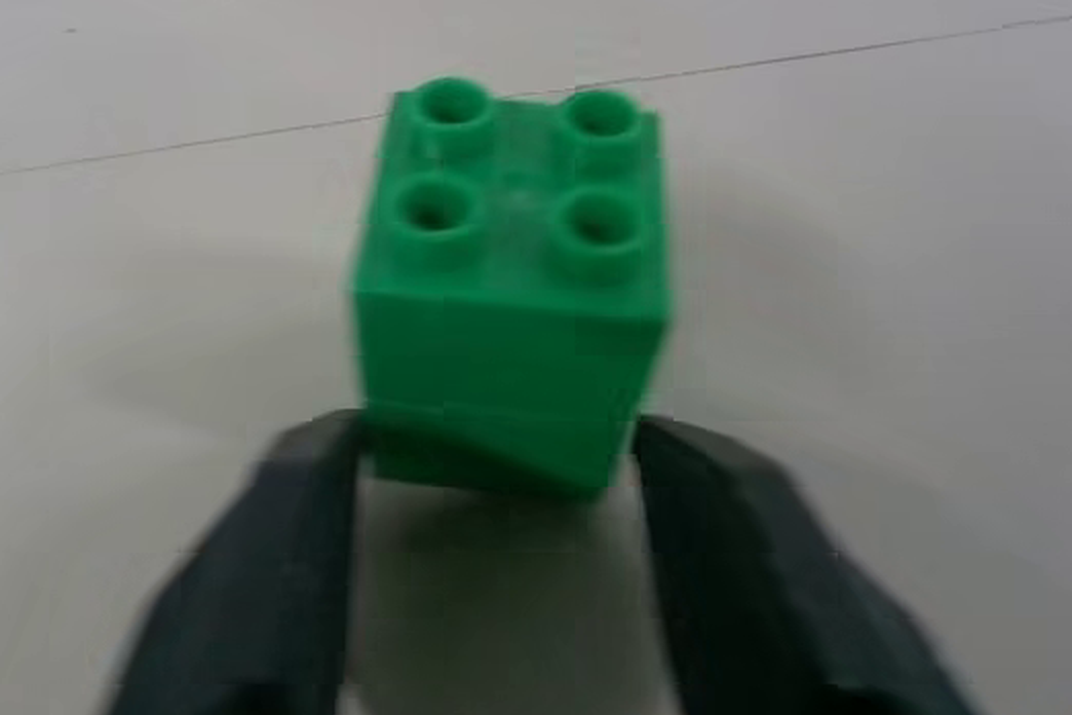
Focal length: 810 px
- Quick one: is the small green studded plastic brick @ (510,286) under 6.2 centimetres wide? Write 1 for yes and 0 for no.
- 1
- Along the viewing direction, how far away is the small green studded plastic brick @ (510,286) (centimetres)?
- Roughly 8.0 centimetres from the viewpoint.
